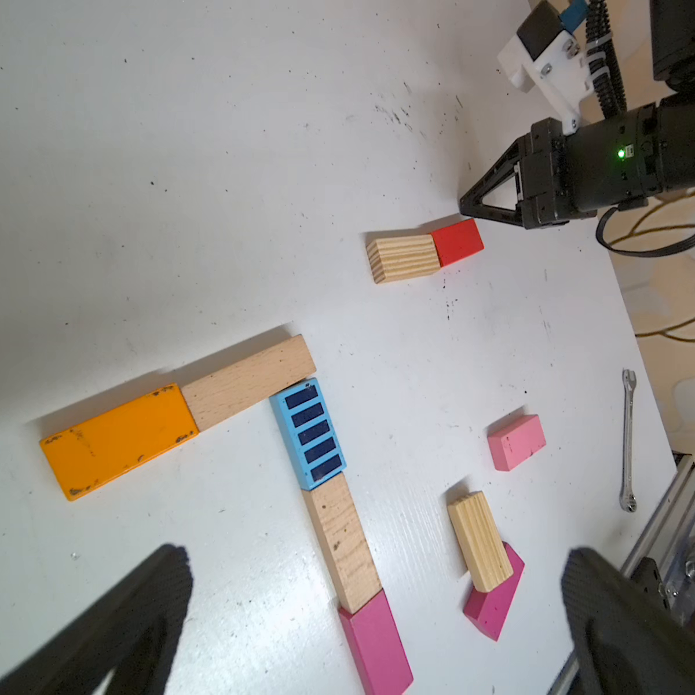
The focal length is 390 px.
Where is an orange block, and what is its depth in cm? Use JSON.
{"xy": [119, 439], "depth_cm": 18.0}
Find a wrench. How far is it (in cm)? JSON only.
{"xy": [628, 439], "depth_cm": 47.5}
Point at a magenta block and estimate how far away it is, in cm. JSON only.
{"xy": [375, 644], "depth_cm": 23.6}
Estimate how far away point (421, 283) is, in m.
0.33
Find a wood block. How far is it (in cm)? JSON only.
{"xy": [249, 381], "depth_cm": 21.9}
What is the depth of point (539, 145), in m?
0.30
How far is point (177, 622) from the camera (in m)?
0.09
